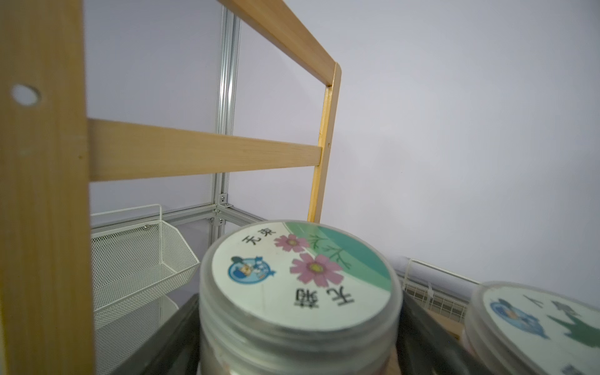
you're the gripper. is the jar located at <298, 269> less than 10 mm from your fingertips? No.
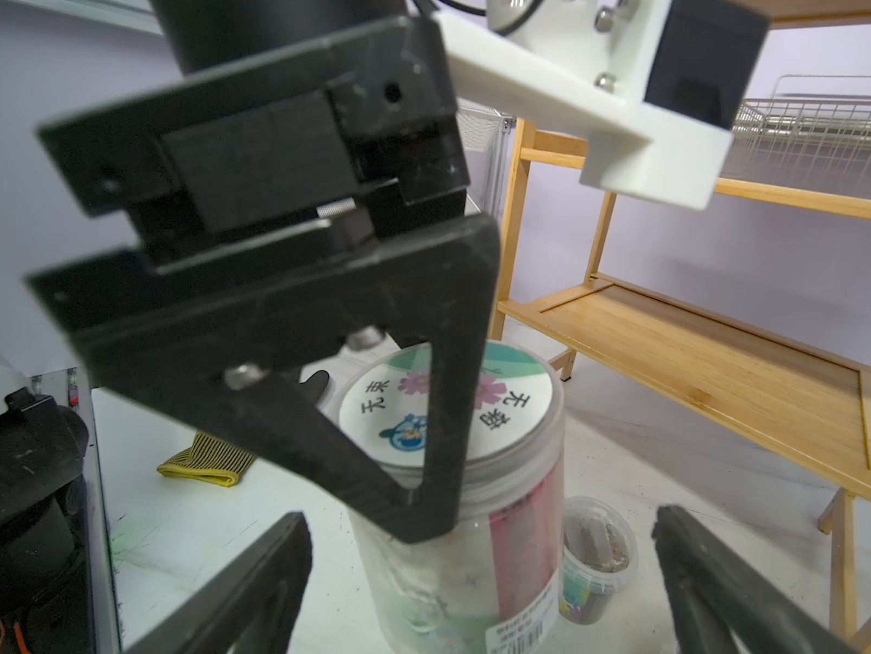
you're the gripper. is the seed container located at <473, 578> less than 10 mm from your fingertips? No.
